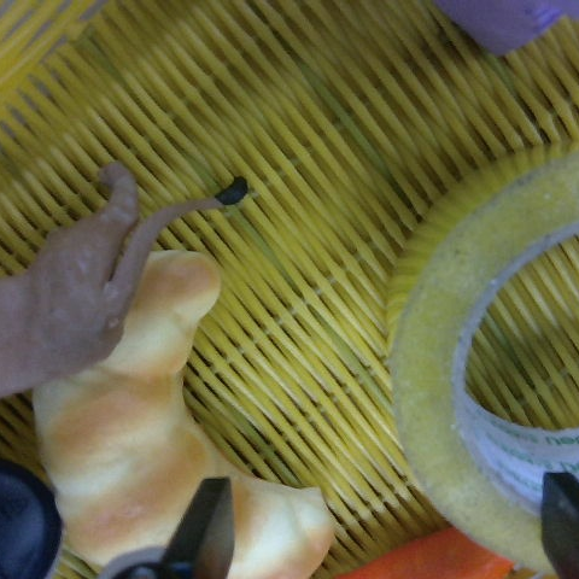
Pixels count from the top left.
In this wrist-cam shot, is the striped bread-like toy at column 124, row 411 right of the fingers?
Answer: No
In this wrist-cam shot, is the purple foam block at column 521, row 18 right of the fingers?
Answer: Yes
